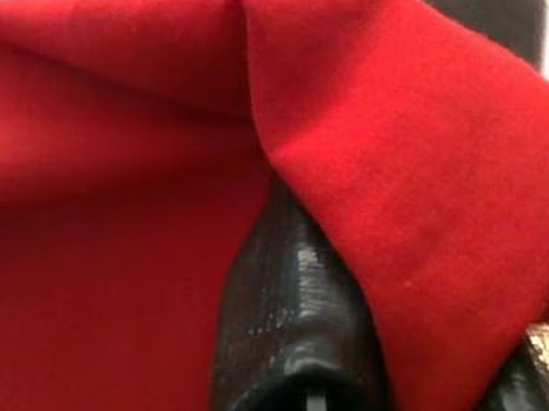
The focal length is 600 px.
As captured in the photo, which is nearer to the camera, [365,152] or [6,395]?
[365,152]

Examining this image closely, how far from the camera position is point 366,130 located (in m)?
0.062

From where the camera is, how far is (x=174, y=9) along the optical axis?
72mm

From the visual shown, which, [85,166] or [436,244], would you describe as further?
[85,166]

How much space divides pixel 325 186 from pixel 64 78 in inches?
1.81

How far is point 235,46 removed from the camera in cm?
7.3

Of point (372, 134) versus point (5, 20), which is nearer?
point (372, 134)

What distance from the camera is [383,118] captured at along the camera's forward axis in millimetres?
62

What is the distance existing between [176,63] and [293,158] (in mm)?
23

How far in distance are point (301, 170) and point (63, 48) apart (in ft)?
0.130

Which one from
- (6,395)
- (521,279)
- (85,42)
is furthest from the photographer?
(6,395)

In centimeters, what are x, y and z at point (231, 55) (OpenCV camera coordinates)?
(-0.5, -1.9, 7.4)

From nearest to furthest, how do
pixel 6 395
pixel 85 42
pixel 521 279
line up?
pixel 521 279, pixel 85 42, pixel 6 395

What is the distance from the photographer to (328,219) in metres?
0.061

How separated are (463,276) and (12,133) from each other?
0.066m

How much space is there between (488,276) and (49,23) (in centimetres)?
6.4

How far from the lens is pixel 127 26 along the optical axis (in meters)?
0.075

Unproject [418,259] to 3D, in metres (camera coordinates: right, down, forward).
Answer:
(0.013, 0.005, 0.056)

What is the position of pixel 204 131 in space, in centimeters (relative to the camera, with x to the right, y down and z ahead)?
(-1.0, -1.1, 8.7)

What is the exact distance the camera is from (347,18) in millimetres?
66

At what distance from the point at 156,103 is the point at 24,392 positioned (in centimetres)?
5.3

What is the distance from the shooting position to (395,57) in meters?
0.064

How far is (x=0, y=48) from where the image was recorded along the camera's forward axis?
0.087 m
